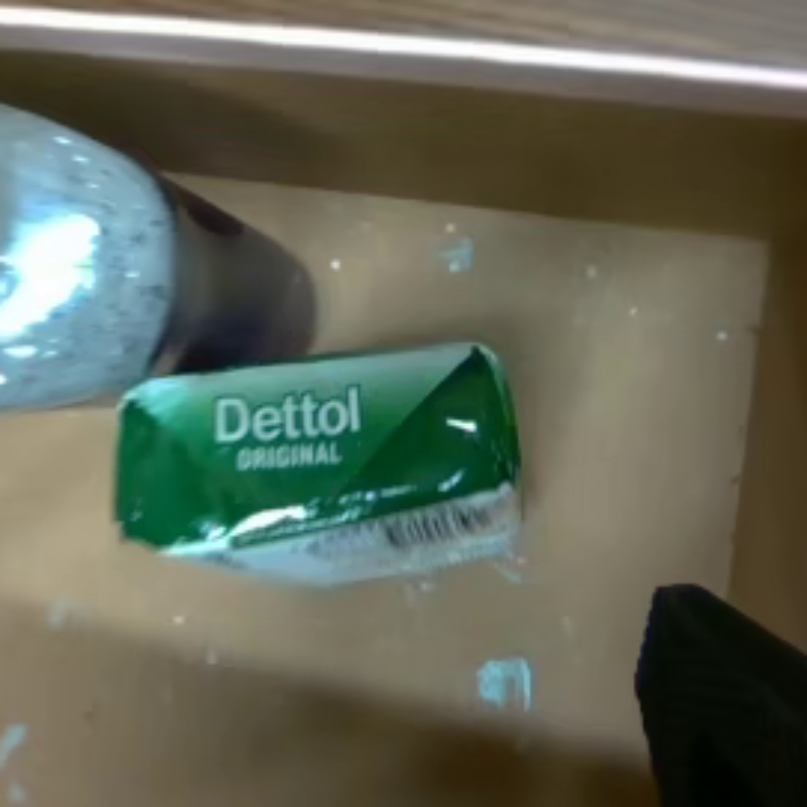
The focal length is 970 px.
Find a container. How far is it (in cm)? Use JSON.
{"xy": [722, 427], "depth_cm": 20.5}
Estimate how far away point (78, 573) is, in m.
0.23
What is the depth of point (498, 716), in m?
0.21
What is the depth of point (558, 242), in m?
0.22
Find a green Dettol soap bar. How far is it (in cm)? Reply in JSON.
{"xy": [320, 471], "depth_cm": 13.7}
